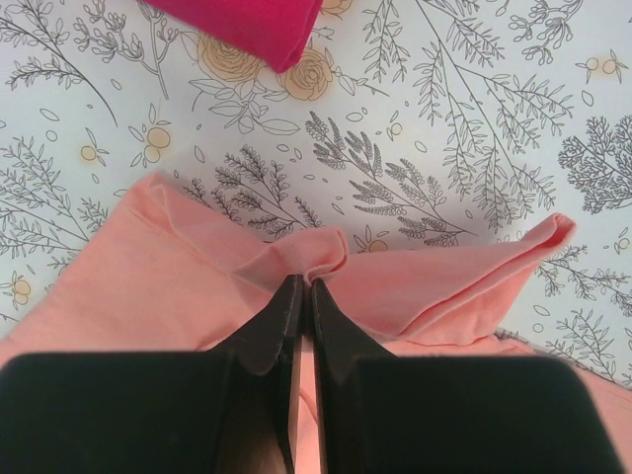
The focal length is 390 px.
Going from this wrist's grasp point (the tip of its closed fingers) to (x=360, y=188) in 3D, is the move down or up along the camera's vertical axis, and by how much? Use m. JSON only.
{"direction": "up", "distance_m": 0.047}

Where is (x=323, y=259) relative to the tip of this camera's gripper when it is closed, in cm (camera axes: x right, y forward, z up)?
(0.8, 0.9, 1.0)

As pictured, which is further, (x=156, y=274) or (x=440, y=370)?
(x=156, y=274)

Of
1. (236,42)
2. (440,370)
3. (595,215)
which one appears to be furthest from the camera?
(595,215)

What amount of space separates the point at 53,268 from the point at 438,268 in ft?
0.745

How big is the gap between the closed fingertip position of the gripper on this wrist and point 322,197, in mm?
82

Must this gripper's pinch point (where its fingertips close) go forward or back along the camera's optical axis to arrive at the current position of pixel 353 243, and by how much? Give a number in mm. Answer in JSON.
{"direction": "forward", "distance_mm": 75}

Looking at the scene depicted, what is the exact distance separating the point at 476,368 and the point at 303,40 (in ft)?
0.647

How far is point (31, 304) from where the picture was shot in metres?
0.242

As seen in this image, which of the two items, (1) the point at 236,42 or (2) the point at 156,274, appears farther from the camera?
(2) the point at 156,274

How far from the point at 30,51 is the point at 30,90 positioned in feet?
0.065

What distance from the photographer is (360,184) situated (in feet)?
0.709

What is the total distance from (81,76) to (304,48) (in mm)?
123

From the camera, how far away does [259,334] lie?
90mm

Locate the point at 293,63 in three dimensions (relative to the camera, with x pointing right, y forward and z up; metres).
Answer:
(-0.007, 0.198, 0.091)

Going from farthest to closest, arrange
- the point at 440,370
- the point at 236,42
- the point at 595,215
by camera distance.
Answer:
1. the point at 595,215
2. the point at 236,42
3. the point at 440,370

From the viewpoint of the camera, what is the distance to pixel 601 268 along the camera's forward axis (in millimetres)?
222

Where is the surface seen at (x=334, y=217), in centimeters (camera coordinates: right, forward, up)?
(1.5, 22.1, 1.3)

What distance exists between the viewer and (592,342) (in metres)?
0.232

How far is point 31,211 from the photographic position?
22.8cm

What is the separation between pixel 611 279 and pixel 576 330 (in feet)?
0.117

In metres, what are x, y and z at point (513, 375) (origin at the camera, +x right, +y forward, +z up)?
(0.018, 0.033, -0.012)

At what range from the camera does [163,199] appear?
8.37 inches

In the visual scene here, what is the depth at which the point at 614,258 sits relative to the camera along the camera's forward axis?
0.722ft

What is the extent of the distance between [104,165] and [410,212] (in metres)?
0.176

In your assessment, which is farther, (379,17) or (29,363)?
(379,17)

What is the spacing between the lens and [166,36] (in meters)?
0.203
